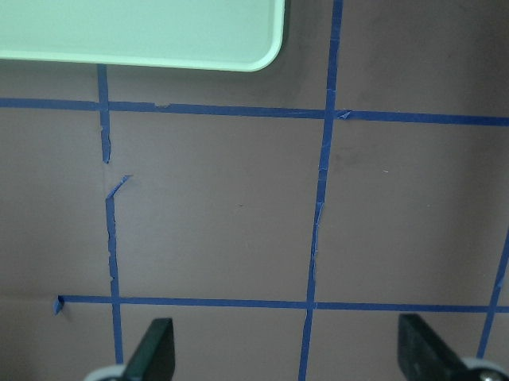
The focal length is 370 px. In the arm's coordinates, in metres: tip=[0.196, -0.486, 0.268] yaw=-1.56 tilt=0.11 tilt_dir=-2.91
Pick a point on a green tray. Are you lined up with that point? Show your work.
Green tray: at (216, 35)
Spot straight below the gripper: (262, 192)
Gap right in the image ≈ -0.044 m
Gap up in the image ≈ 0.170 m
Image right, in the arm's axes = (cos(yaw), sin(yaw)) = (cos(-1.56), sin(-1.56)) = (0.011, -1.000)
Image up, in the arm's axes = (-sin(yaw), cos(yaw)) = (1.000, 0.011)
Move = gap right × image right + gap up × image up = -0.044 × (0.011, -1.000) + 0.170 × (1.000, 0.011) = (0.170, 0.046) m
Goal = tip + move = (0.196, -0.486) + (0.170, 0.046) = (0.366, -0.440) m
Length of the move = √(0.170² + 0.046²) = 0.176 m
Lined up (within 0.02 m)? 0.176 ≥ 0.02, so no
